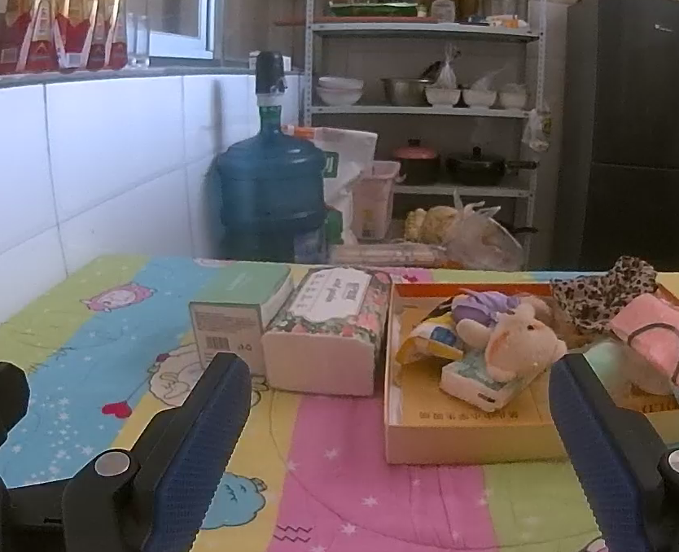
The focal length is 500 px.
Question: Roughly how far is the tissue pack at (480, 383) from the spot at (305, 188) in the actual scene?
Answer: About 0.888 m

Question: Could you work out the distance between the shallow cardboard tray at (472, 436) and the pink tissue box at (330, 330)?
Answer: About 0.130 m

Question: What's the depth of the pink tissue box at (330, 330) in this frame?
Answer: About 0.369 m

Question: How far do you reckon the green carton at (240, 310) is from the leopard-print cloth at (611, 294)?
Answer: About 0.320 m

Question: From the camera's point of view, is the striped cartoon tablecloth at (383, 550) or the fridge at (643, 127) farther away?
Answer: The fridge

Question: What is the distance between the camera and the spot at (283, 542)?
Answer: About 0.255 m

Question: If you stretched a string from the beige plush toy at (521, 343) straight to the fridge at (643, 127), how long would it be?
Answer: About 1.832 m

